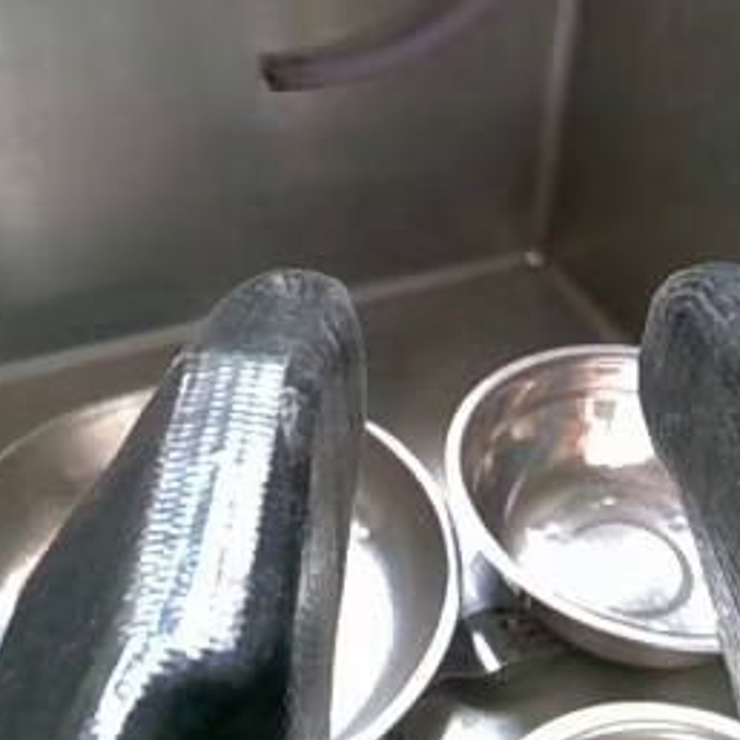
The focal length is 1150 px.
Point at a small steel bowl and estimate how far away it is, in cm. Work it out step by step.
Pixel: (566, 500)
Edges: (521, 359), (614, 657)
Apparent span = sqrt((614 - 521)^2 + (657 - 359)^2) = 312 px
Real span: about 12.1 cm
Distance from the camera = focal length * real span / apparent span = 1150 * 12.1 / 312 = 44.6 cm
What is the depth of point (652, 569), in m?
0.442
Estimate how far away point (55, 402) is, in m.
0.482
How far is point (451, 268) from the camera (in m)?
0.577
